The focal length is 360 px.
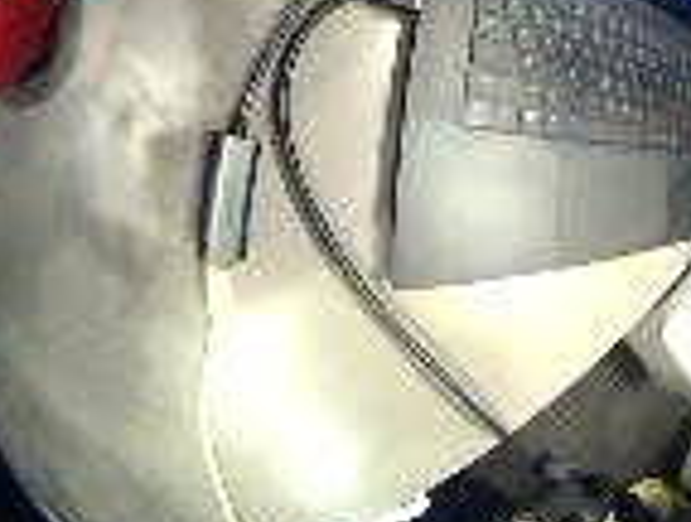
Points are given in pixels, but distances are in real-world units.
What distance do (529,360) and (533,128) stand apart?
175 millimetres

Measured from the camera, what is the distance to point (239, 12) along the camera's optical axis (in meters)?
0.18

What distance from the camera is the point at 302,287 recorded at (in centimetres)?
22.4

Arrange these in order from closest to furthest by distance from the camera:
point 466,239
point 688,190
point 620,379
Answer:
point 466,239 → point 688,190 → point 620,379

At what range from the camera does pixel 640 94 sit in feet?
0.68

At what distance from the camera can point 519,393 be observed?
0.883ft

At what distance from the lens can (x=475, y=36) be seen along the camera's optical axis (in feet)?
0.59

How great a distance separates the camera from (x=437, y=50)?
0.593 feet

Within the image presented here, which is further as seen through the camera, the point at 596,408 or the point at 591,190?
the point at 596,408

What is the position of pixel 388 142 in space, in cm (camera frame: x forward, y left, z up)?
(20.8, -2.2, 6.6)

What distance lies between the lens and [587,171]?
0.22 metres

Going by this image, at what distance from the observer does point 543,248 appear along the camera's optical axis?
0.23 meters

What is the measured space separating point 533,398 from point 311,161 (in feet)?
0.77

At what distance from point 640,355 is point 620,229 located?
1172 millimetres

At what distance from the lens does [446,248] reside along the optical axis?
215 mm

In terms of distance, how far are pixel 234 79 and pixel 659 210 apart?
33.8 cm

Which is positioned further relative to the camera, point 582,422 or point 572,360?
point 582,422

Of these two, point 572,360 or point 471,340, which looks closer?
point 471,340

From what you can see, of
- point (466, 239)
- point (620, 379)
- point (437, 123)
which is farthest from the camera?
point (620, 379)

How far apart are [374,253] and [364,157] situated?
0.180 feet

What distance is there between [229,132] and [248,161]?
0.02m

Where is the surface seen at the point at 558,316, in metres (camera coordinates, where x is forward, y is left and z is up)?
(0.260, -0.152, -0.053)

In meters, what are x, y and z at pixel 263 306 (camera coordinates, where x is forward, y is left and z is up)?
(0.224, 0.046, -0.026)
